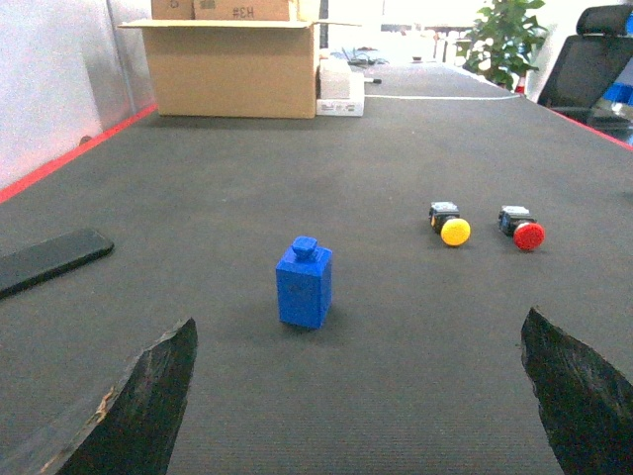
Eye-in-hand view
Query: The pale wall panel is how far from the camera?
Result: 0.877 m
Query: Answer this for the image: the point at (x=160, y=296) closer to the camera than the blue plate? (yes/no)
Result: Not in the image
